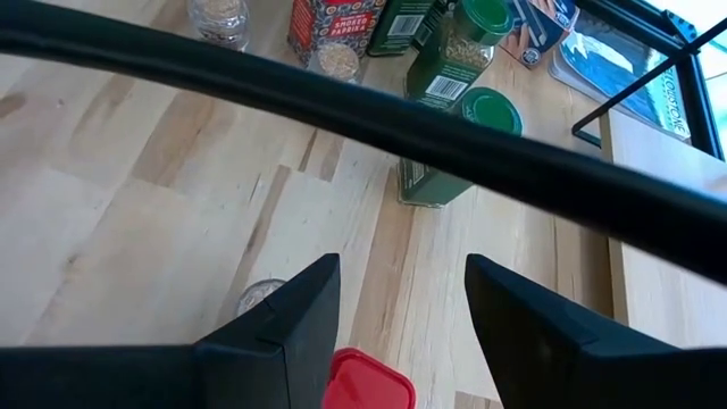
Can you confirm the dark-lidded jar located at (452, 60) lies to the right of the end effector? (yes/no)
Yes
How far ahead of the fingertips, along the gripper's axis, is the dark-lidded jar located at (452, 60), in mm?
Around 205 millimetres forward.
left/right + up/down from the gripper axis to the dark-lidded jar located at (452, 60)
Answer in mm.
The gripper should go 51 millimetres right and 62 millimetres up.
